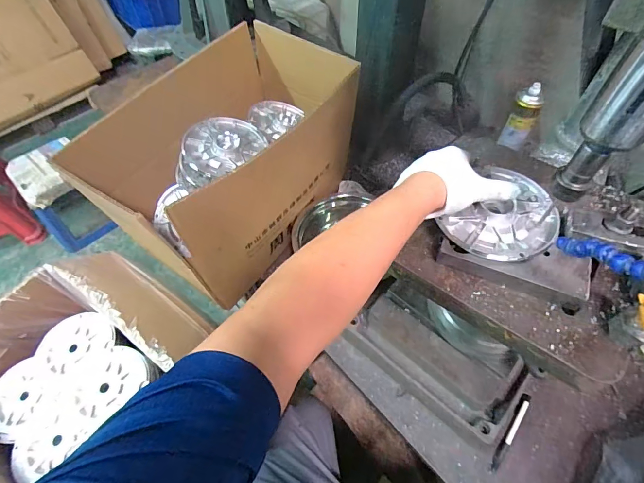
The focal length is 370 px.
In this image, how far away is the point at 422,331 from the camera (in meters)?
0.63

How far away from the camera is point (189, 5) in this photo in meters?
0.83

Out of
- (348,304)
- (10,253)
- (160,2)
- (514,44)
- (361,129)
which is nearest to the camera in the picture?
(348,304)

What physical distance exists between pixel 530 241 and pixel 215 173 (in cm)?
45.1

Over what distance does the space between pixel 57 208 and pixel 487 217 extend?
165.2cm

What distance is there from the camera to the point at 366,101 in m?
0.82

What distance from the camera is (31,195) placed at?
1405mm

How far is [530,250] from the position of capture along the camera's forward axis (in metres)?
0.40

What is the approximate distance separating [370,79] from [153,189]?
1.711 ft

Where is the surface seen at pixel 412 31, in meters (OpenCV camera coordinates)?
(0.187, -0.432, 0.753)

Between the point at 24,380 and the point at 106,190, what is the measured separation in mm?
358

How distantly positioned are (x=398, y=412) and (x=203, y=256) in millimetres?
425

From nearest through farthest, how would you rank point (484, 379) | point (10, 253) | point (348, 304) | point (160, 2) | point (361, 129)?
point (348, 304) → point (484, 379) → point (361, 129) → point (10, 253) → point (160, 2)

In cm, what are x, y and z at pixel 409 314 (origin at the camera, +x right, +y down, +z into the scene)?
(15.7, 13.1, 65.8)

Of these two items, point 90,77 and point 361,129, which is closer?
point 361,129

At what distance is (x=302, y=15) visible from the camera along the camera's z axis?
1.44 metres

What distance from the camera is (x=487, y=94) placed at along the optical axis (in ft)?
3.80

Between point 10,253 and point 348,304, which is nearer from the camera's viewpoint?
point 348,304

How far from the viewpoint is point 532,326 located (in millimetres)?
380

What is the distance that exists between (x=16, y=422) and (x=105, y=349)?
16.8 cm

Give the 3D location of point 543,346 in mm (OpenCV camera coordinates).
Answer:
(223, 106, 368)

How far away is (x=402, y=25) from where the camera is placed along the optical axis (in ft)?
2.37

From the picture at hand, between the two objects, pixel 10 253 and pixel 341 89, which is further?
pixel 10 253
